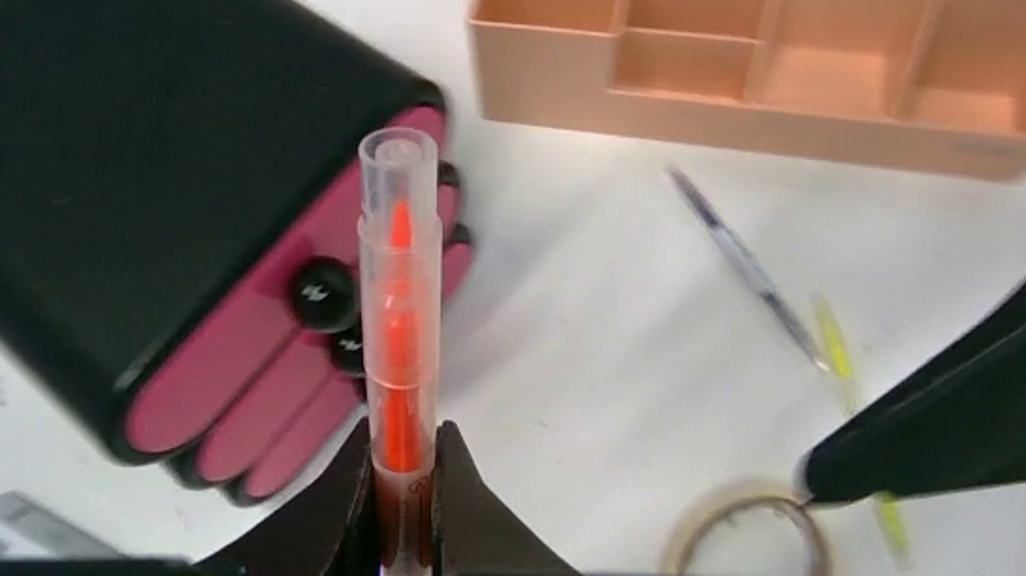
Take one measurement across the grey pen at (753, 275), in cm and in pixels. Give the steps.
Real size ≈ 15.2 cm
Edges: (670, 168), (827, 370)
Size in pixels = √((827 - 670)² + (370 - 168)²) = 256 px
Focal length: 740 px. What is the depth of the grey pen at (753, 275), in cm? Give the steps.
Distance from the camera = focal length · real size / size in pixels = 740 · 15.2 / 256 = 43.9 cm
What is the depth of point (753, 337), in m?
0.416
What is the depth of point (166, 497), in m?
0.425
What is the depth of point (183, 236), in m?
0.270
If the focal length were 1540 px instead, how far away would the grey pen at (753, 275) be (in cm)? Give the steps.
Distance from the camera = focal length · real size / size in pixels = 1540 · 15.2 / 256 = 91.4 cm
